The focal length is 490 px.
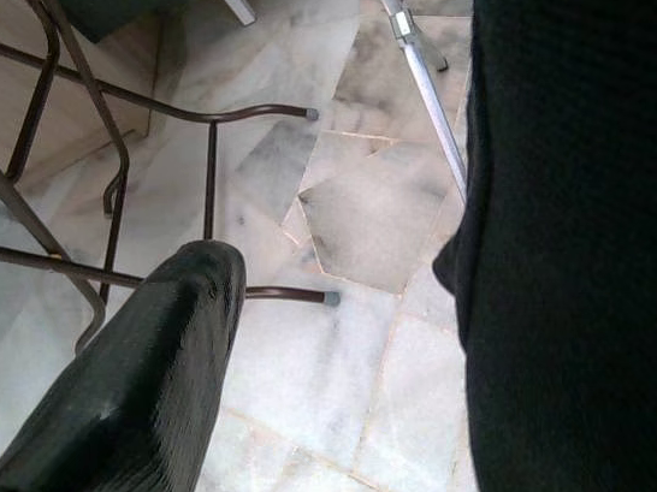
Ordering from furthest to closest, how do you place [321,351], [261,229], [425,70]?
[261,229], [321,351], [425,70]

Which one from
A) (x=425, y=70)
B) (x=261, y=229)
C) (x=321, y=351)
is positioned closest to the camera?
(x=425, y=70)

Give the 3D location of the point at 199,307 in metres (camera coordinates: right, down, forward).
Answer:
(-0.020, 0.009, 0.076)

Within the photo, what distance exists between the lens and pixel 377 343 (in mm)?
797

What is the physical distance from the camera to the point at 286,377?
0.849 metres

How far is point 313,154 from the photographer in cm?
104.2

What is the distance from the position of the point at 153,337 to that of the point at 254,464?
82.7 cm

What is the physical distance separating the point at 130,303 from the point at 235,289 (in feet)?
0.087

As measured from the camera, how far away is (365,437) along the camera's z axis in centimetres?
74.8

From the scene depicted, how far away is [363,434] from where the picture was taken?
75.0 centimetres

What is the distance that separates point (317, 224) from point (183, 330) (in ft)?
2.899

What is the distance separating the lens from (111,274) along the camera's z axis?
2.620ft

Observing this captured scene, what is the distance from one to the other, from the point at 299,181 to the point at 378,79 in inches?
11.26

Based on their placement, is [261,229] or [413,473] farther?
[261,229]

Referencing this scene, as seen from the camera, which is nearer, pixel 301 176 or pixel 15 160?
pixel 15 160

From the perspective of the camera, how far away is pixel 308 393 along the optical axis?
2.684 ft

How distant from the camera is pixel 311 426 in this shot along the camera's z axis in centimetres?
79.4

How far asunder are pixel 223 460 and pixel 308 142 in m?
0.646

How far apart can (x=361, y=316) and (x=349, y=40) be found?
702 millimetres

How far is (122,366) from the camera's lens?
0.205ft

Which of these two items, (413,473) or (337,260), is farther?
(337,260)

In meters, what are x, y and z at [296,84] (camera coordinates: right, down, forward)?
(-0.076, -0.392, 1.177)

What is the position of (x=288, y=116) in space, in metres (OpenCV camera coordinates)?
(-0.093, -0.306, 1.142)
